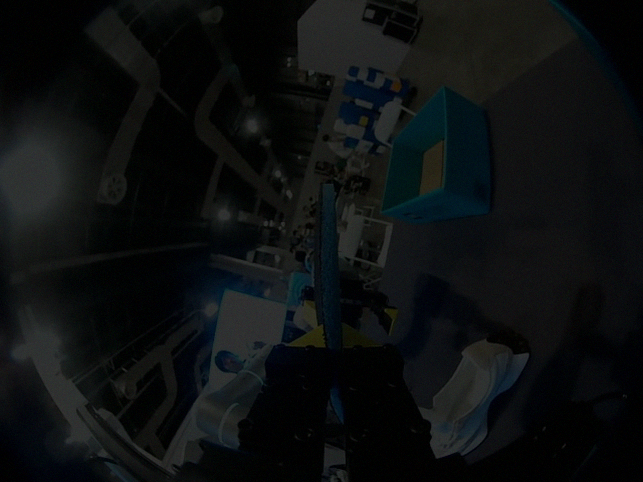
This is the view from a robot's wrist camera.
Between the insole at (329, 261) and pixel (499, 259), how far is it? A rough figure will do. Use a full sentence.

Pixel (499, 259) and the insole at (329, 261) sit about 40 centimeters from each other.

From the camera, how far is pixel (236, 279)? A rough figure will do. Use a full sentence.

Pixel (236, 279) lies at roughly 623 centimeters from the camera.

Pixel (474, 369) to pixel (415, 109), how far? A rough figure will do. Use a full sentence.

The real-world distance between pixel (474, 369) and pixel (415, 109) is approximately 358 centimeters.

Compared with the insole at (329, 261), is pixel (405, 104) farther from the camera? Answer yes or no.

Yes

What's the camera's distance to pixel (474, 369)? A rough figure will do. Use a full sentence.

Seen from the camera, pixel (474, 369) lies at a depth of 25 centimeters.

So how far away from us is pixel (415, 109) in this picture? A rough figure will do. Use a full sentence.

Pixel (415, 109) has a depth from the camera of 270 centimeters.

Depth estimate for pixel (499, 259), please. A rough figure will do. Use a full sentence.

Looking through the camera, pixel (499, 259) is about 32 centimeters away.

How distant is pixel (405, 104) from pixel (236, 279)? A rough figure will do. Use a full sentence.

The segment joining pixel (236, 279) and pixel (405, 104) has a length of 657 centimeters.

